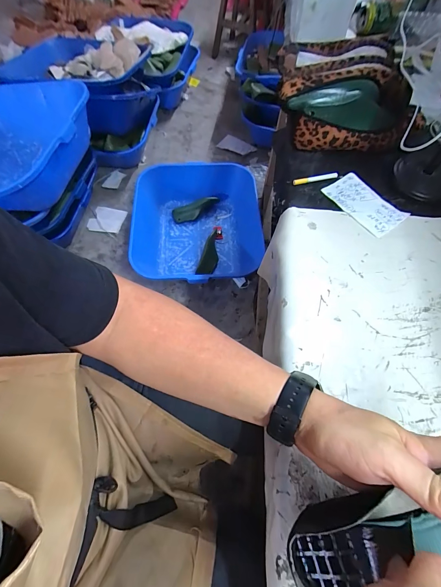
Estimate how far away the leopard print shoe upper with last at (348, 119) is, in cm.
53.7
